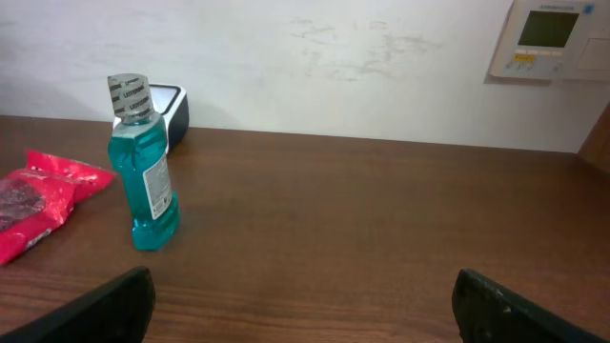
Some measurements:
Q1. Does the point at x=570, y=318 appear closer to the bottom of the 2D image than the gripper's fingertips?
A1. yes

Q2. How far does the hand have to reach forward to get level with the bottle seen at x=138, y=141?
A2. 18.5 cm

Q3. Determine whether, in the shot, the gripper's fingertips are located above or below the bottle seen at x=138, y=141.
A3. below

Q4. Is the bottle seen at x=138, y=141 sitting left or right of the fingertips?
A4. left

